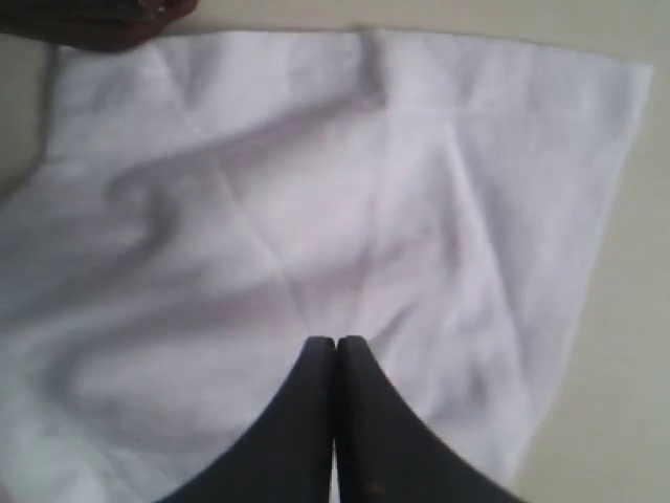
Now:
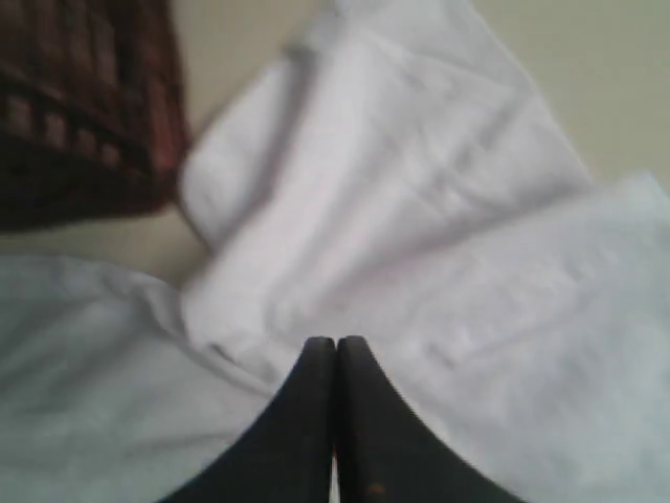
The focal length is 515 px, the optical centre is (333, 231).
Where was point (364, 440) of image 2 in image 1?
on the gripper
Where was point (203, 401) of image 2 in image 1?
[180, 375]
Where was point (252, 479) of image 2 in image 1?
on the gripper
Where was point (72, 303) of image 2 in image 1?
out of view
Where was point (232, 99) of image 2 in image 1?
out of view
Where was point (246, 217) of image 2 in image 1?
[298, 121]
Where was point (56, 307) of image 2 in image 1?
out of view
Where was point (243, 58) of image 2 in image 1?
out of view
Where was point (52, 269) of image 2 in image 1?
out of view
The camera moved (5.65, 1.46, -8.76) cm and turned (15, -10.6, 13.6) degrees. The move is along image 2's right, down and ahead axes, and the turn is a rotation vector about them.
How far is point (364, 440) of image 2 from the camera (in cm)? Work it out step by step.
In image 1: it moves with the camera, so can't triangulate
Depth ≈ 7.5 cm
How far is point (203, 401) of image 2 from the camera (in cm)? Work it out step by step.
In image 1: (180, 375)
Lens distortion: small
Without the rotation = (180, 375) rotated by (-15, 10.6, -13.6) degrees = (325, 552)
Parallax in y = 552 - 401 = 151 px
Pixels from centre = 552 - 231 = 321 px
Depth = (focal length · move down - pixels from centre · move ahead) / parallax = (515 · 1.46 - 321 · (-8.76)) / 151 = (751.9 - (-2811.96)) / 151 = 3563.86 / 151 = 23.6 cm
